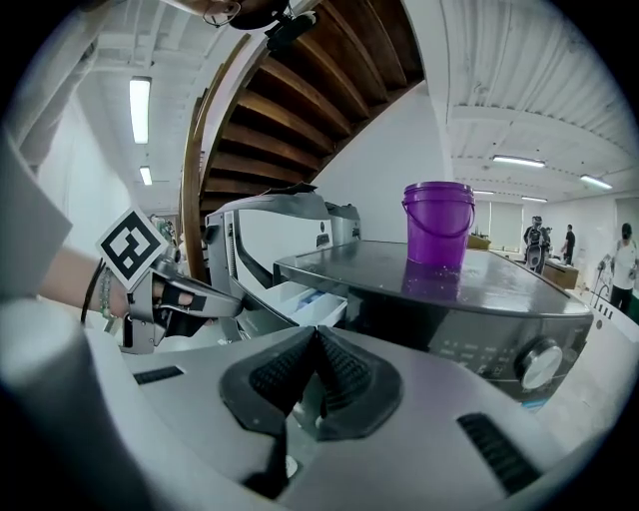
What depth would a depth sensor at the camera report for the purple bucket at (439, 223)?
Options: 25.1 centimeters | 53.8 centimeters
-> 25.1 centimeters
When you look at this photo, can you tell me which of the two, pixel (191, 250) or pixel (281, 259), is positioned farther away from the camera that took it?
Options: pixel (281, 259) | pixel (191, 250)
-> pixel (191, 250)
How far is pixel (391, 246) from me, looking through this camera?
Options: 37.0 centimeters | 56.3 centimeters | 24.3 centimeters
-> 56.3 centimeters
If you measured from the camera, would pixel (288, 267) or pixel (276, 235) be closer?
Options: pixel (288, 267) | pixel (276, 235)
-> pixel (288, 267)
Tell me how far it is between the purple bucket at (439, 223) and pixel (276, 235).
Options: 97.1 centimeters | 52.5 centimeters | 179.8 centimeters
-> 52.5 centimeters
